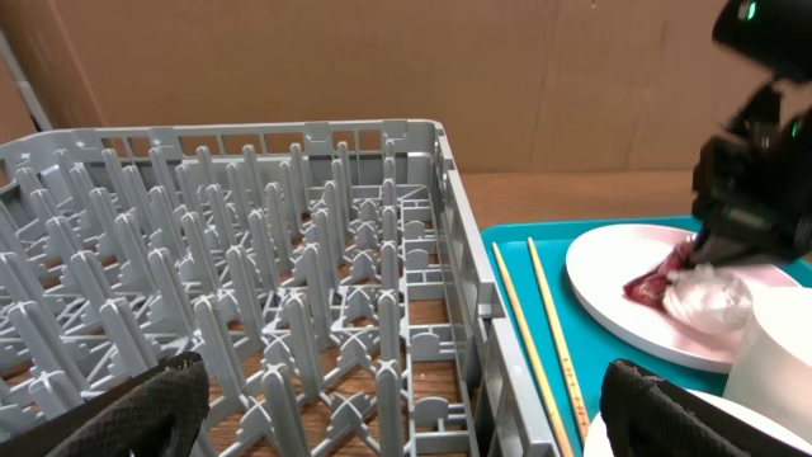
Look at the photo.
[request] When the white tissue at (709, 298) is dragged toward the photo's centre, which side of it leads, left or right?
[reply] left
[request] If the gripper swept sideways toward the white tissue at (709, 298), which of its sides, right or left, would the gripper reach first, as seen from the camera?
[reply] left
